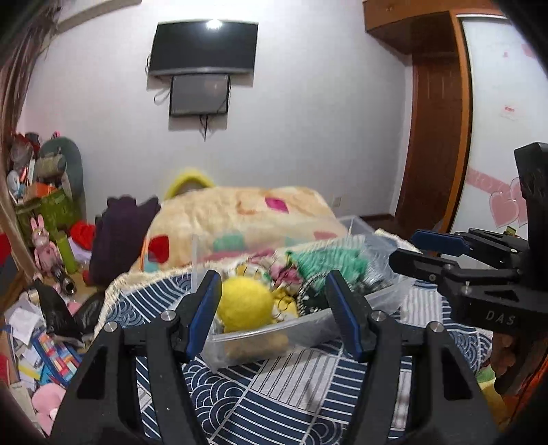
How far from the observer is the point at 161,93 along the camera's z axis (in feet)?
3.569

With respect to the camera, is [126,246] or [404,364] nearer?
[404,364]

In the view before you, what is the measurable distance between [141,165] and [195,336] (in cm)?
156.3

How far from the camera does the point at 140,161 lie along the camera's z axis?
1.237 metres

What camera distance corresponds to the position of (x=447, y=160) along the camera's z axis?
4.738 ft

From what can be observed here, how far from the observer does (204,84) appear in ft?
3.651

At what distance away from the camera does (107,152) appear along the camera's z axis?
43.31 inches

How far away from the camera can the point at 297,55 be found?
125.9 centimetres

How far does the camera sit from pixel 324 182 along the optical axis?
182.8 cm

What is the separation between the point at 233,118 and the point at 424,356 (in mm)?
1557

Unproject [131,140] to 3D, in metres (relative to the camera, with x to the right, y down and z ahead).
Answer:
(-1.004, -0.575, 1.147)

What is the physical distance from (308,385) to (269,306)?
0.103 m

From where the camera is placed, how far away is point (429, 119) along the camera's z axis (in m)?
1.542

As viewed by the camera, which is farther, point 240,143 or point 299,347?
point 240,143

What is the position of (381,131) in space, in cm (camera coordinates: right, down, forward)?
(108.2, -91.4, 180.1)

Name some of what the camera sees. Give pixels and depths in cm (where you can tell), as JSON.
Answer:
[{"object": "clear plastic bin", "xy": [259, 338]}, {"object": "blue-and-white patterned bedspread", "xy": [291, 394], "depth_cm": 15.6}]

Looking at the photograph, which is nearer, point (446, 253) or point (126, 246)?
point (446, 253)

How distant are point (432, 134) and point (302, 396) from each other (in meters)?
2.362
